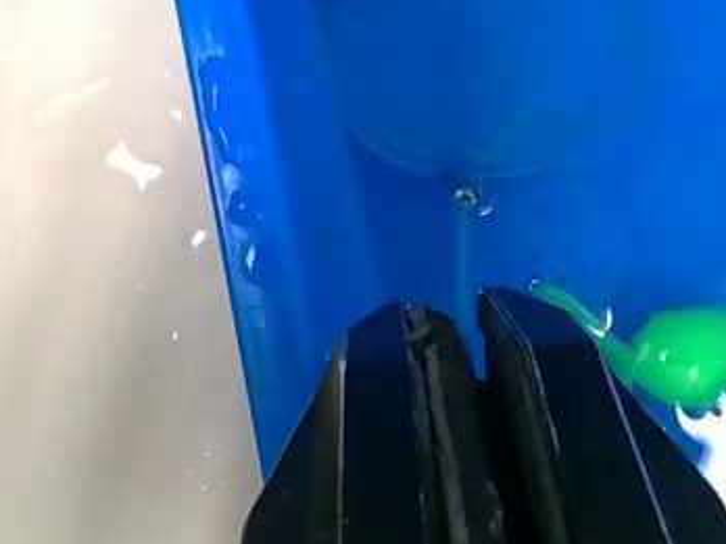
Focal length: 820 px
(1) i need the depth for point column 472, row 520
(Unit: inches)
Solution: 2.4 in
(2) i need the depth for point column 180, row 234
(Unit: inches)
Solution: 8.0 in
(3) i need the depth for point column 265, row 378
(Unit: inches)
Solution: 4.0 in
